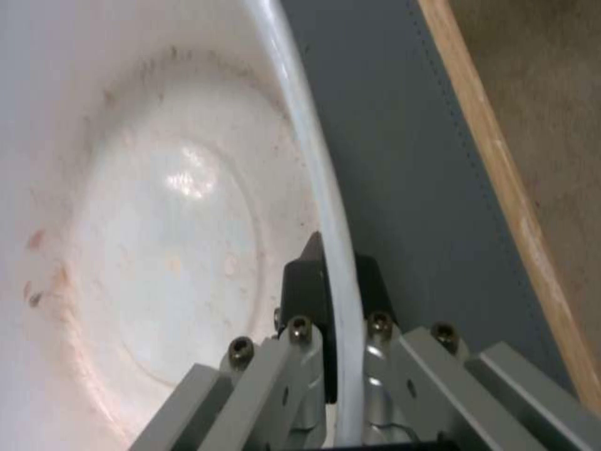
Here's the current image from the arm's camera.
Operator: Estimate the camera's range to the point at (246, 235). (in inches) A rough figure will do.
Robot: 7
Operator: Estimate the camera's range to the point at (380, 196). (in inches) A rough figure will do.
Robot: 7
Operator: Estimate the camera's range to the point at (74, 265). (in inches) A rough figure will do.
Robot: 8
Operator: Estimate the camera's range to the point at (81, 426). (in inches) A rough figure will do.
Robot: 8
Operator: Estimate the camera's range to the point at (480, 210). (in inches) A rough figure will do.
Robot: 6
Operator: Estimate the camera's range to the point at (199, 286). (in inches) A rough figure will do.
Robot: 8
